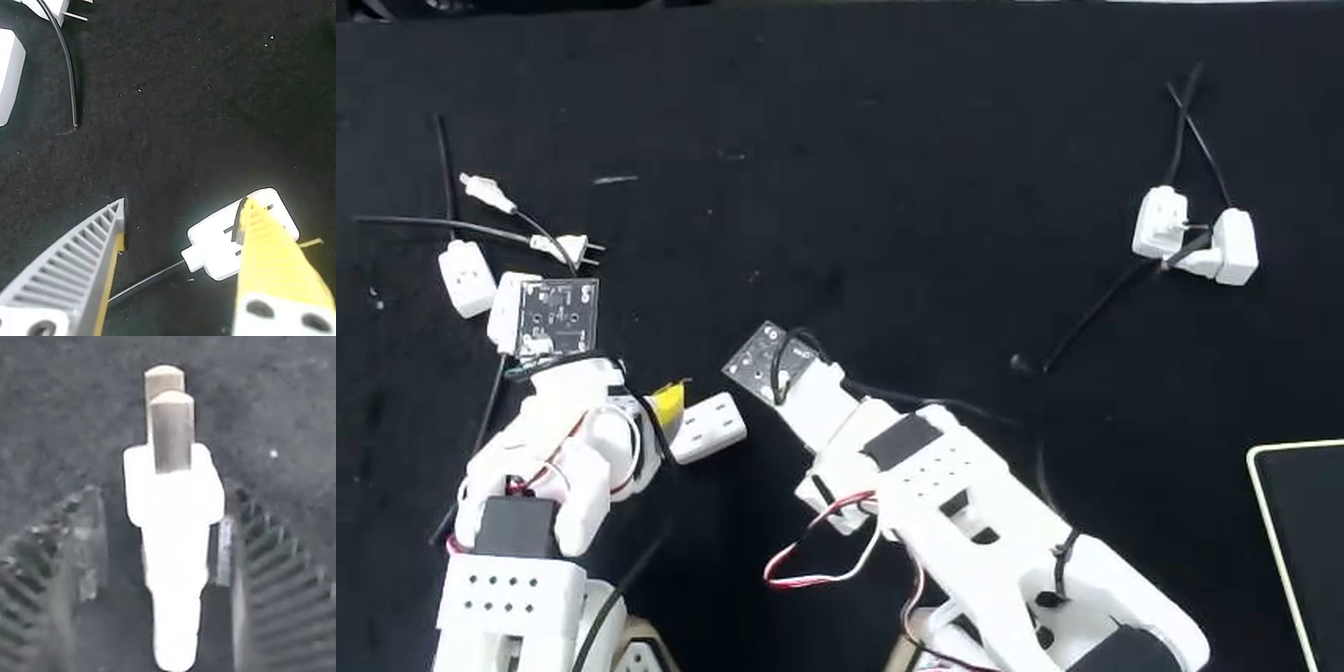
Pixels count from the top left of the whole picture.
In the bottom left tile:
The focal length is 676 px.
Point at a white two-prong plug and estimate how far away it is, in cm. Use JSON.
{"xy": [174, 520], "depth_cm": 10.7}
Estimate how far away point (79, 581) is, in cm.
11.6
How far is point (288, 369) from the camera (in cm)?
11.9
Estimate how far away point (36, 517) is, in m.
0.124
